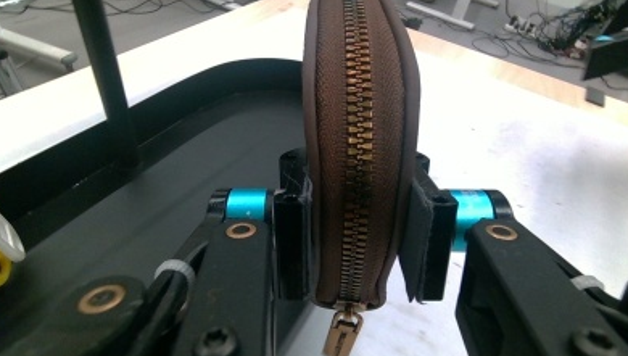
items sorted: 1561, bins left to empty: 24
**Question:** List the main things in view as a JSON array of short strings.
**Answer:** ["brown zip pouch", "black gripper fingers", "black tray", "light tabletop", "cables on the floor"]

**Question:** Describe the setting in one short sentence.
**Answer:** It is an indoor workspace with a black tray on a light tabletop and cables on the floor behind.

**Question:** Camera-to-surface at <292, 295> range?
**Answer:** ~8.8 cm

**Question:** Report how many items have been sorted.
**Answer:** 1561 items

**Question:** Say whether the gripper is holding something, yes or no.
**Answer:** Yes, it is.

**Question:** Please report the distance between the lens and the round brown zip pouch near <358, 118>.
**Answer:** ~8.1 cm

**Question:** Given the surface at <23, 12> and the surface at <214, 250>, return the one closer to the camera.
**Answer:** the surface at <214, 250>

